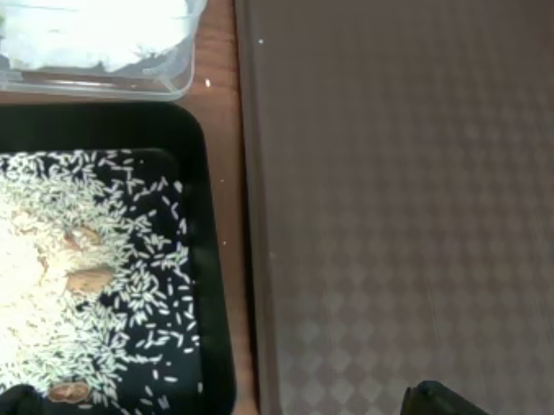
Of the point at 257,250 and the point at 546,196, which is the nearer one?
the point at 257,250

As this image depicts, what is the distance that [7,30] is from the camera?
283mm

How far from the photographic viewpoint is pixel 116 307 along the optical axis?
0.951 ft

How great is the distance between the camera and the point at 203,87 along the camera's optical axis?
1.178 ft

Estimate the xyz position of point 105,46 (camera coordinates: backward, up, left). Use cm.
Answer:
(-30.7, 9.5, 10.2)

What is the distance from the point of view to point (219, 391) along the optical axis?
28.0cm

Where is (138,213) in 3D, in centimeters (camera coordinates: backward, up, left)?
(-31.4, -0.4, 8.4)

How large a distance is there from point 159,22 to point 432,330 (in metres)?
0.245

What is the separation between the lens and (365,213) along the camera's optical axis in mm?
356

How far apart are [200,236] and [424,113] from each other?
193 millimetres

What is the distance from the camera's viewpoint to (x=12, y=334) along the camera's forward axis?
10.50 inches

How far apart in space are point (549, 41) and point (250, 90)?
10.46 inches

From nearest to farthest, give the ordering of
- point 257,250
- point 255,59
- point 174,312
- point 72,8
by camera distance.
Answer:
1. point 72,8
2. point 174,312
3. point 257,250
4. point 255,59

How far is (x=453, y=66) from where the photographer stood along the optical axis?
16.70 inches

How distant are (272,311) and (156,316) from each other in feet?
0.224

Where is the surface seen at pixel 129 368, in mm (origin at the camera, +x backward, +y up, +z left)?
(-281, -88, 80)

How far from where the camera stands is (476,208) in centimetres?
38.1

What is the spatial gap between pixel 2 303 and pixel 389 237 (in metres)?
0.237

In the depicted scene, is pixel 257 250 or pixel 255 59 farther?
pixel 255 59

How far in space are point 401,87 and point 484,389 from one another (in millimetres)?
214

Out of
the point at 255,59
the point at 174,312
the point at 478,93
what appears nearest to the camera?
the point at 174,312

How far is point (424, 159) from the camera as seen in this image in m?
0.385
